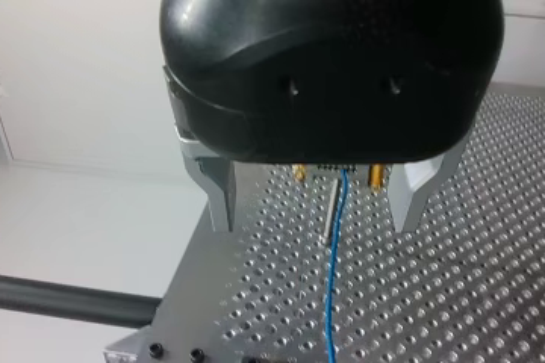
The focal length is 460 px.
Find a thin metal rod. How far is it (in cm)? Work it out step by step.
Pixel: (108, 307)
Endpoints: (52, 315), (56, 285)
Size in the image = sqrt((56 - 52)^2 + (315 - 285)^2) = 30 px
Real size ≈ 2.6 cm
Depth = focal length * real size / size in the image = 460 * 2.6 / 30 = 39.9 cm
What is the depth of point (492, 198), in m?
0.533
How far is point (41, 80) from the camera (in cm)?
147.9
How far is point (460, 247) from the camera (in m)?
0.457
